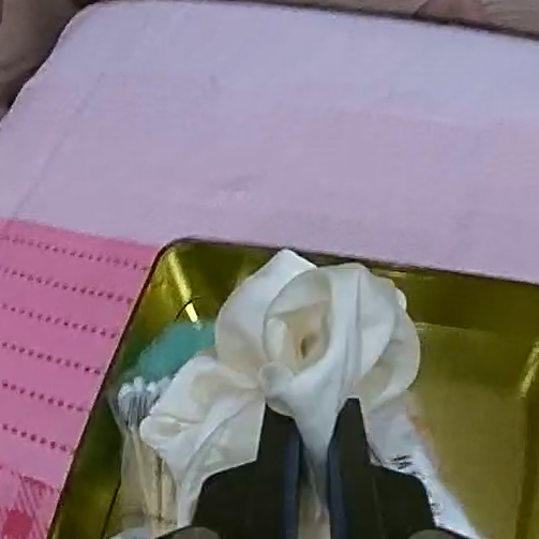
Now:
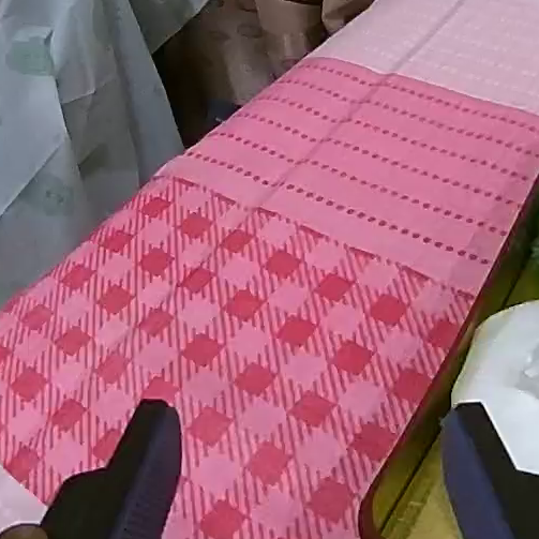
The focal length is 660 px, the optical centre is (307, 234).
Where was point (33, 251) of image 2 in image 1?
out of view
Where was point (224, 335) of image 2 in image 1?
out of view
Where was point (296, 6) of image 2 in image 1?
out of view
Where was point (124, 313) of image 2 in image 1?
out of view
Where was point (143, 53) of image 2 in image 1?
out of view
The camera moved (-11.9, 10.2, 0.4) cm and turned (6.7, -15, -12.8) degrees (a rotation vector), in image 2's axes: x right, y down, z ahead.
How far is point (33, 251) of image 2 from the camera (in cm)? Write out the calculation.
Same point in image 1: out of view, so can't triangulate
Depth ~ 65.9 cm
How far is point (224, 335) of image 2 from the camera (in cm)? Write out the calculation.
Same point in image 1: out of view, so can't triangulate
Depth ~ 25.2 cm
